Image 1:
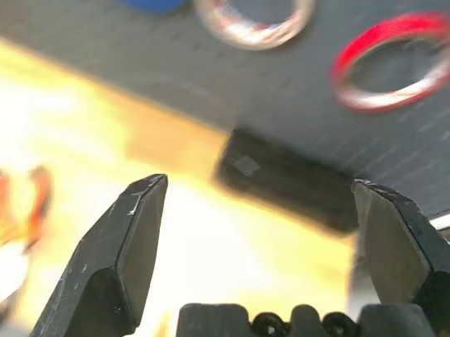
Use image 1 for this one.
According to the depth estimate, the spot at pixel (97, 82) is 460 millimeters from the camera.
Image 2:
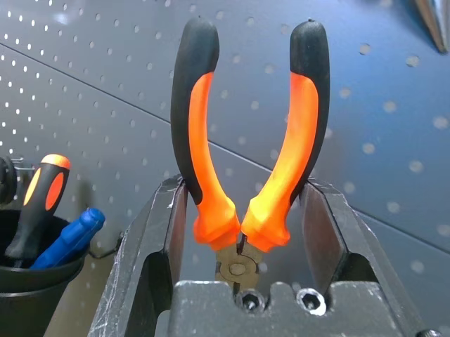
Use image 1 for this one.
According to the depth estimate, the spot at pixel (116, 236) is 87 millimeters from the camera.
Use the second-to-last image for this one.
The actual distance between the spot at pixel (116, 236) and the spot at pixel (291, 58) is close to 264 millimeters.
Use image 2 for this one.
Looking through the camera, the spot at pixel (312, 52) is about 97 millimeters away.
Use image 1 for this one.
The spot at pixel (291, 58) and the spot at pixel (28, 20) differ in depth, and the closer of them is the spot at pixel (291, 58).
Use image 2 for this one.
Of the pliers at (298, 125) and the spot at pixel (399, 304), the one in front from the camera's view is the spot at pixel (399, 304).
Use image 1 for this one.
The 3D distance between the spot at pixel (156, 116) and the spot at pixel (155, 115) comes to 3 millimeters.
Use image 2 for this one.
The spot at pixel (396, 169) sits 153 millimeters from the camera.
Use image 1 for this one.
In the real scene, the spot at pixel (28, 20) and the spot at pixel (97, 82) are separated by 104 millimeters, point to point.
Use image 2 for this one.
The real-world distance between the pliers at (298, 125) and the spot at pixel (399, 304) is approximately 67 millimeters.
